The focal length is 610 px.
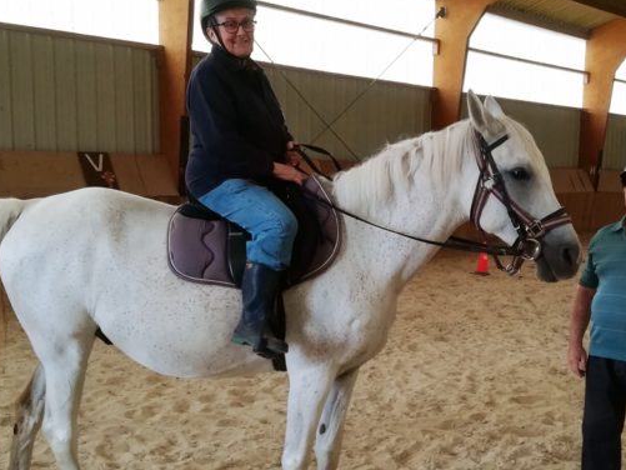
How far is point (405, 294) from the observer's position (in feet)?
27.4

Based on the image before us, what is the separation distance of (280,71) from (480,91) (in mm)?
5523

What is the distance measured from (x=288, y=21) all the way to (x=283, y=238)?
922cm

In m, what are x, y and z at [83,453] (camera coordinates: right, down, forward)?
(-1.31, 1.25, 3.59)

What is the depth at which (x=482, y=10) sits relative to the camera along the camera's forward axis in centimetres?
1200

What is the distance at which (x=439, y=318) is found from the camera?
7.03 m

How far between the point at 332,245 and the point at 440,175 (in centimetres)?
51

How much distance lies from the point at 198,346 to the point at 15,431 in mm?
1076

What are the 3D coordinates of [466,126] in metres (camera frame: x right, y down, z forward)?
(0.60, -0.42, 2.35)

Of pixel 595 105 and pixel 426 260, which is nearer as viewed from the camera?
pixel 426 260

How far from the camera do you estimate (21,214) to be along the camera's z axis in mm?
2884

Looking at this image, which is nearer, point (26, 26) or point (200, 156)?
point (200, 156)

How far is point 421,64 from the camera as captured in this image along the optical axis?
12986 millimetres

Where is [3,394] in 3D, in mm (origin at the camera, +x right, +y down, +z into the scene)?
(-2244, 1165, 4620)

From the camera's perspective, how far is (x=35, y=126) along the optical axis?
8902mm

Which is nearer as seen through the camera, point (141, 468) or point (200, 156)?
point (200, 156)

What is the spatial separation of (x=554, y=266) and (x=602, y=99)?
51.2 feet

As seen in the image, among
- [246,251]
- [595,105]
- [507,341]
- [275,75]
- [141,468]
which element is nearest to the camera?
[246,251]

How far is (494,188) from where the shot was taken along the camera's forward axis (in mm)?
2260

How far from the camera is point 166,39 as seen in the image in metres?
9.61

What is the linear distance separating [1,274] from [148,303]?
2.33 feet

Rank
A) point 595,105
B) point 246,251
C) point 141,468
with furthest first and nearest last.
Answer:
point 595,105, point 141,468, point 246,251

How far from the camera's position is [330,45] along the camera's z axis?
11.4 metres
